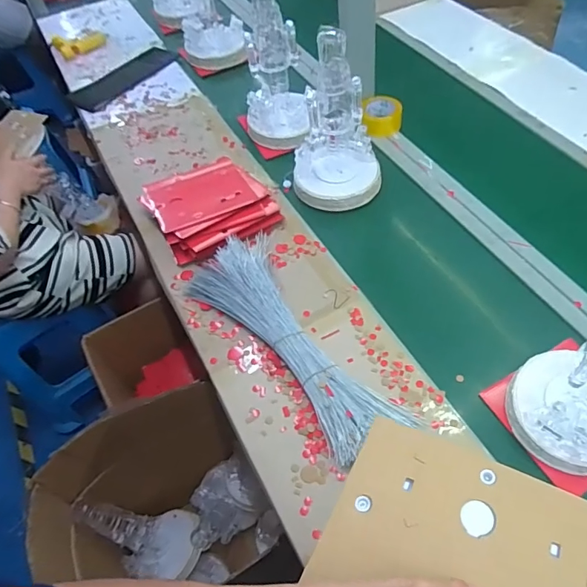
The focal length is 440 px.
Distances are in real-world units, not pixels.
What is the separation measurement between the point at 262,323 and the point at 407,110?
0.957 metres

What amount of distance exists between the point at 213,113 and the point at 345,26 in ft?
1.513

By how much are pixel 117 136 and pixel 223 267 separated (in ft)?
2.101

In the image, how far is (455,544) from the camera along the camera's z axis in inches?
12.21

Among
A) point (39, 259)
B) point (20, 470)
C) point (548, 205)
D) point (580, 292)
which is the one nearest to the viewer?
point (580, 292)

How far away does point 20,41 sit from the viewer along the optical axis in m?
2.445

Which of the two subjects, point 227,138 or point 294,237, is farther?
point 227,138

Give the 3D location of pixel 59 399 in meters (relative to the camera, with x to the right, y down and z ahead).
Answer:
(-0.777, 0.376, 1.583)

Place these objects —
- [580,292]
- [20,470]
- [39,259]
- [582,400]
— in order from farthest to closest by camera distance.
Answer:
[20,470] → [39,259] → [580,292] → [582,400]

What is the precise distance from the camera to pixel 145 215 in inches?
42.72

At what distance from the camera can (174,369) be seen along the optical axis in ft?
5.021

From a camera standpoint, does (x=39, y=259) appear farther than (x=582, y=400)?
Yes

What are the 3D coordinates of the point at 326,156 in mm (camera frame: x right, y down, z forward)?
(89, -317, 1099)

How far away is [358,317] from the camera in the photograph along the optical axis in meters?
0.872

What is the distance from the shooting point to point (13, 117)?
1.427 meters

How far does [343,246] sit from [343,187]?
150 mm

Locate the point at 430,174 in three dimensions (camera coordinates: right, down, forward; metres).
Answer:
(0.353, -0.292, 1.109)

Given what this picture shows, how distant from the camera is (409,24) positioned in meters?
1.614

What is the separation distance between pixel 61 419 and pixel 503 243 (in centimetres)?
150.4

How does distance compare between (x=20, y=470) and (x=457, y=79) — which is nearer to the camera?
(x=457, y=79)

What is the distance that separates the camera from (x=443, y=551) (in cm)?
30.8

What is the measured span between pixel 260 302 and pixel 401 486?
1.874 feet

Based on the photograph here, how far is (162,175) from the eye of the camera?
125.8 cm
